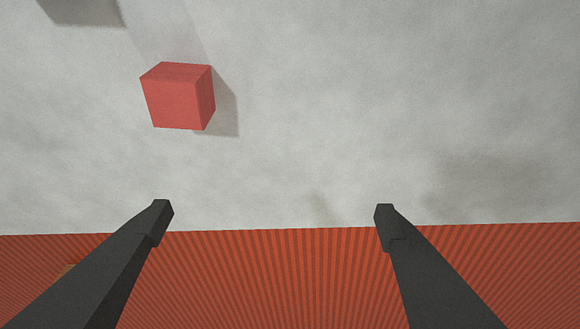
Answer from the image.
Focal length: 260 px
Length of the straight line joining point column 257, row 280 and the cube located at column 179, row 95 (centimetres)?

192.4 centimetres

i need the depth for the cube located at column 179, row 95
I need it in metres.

0.190 metres

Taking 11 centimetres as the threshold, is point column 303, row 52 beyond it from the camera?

yes

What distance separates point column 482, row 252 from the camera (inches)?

63.1 inches

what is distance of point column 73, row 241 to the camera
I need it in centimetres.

165.5 centimetres

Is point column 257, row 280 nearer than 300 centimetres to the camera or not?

yes

